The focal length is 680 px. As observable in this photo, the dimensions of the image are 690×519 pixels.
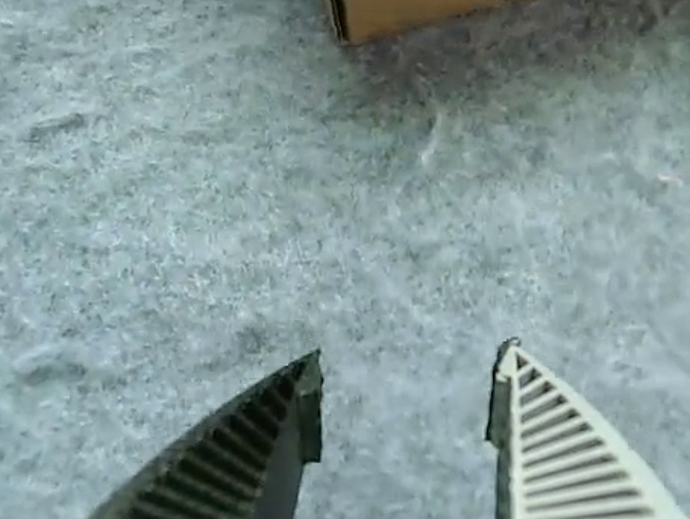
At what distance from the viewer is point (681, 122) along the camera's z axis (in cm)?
15.7

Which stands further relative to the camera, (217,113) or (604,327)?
(217,113)

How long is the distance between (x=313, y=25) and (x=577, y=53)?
65 mm

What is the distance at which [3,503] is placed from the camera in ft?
0.494

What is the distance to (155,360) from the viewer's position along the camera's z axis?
15.5 cm

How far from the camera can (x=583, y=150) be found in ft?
0.516

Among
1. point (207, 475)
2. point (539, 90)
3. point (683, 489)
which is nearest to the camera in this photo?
point (207, 475)

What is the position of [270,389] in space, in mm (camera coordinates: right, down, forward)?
(-13, 23, 119)

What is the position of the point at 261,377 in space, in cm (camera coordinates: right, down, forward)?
(-1.8, 2.6, 15.1)

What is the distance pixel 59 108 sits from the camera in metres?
0.174

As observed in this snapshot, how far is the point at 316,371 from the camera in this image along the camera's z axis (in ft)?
0.408

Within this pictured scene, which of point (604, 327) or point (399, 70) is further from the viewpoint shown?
point (399, 70)

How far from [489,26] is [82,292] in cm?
11.6

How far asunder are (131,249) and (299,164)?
0.044 meters

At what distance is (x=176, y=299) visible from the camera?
15.8 cm

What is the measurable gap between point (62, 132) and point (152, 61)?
2.8 cm

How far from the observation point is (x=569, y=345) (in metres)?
0.146

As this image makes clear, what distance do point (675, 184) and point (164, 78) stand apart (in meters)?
0.124

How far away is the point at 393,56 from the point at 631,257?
0.073m

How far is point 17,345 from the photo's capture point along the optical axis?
0.159m

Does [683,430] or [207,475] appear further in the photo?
[683,430]

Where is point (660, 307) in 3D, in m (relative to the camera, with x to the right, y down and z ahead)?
(0.068, 0.010, 0.147)

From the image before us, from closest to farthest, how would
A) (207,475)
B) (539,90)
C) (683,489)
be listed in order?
(207,475) < (683,489) < (539,90)
